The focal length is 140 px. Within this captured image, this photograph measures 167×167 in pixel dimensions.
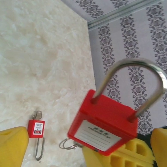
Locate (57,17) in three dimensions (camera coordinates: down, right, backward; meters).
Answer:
(-0.265, -0.102, -0.553)

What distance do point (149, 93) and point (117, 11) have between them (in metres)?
0.46

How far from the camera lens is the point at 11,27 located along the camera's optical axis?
372 millimetres

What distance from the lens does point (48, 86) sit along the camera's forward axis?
0.45 metres

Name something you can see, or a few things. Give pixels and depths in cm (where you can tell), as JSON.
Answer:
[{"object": "red padlock", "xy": [105, 125], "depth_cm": 8.4}, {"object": "key ring", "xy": [67, 145]}, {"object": "steel shackle", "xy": [143, 64]}]

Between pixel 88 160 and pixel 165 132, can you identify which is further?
pixel 88 160

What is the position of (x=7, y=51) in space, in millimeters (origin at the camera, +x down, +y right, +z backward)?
(-80, -193, -351)

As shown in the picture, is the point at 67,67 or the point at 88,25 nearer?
the point at 67,67

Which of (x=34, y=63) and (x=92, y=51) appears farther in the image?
(x=92, y=51)

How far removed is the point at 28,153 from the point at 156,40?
0.68 metres

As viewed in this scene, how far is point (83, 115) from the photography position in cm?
8.4

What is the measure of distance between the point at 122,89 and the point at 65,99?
1.123 ft

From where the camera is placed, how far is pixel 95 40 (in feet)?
2.65

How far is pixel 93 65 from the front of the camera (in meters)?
0.81

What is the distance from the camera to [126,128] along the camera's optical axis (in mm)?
84

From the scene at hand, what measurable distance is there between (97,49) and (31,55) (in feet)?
1.53

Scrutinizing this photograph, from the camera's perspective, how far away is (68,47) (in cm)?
57.8

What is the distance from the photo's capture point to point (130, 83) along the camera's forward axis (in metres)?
0.69
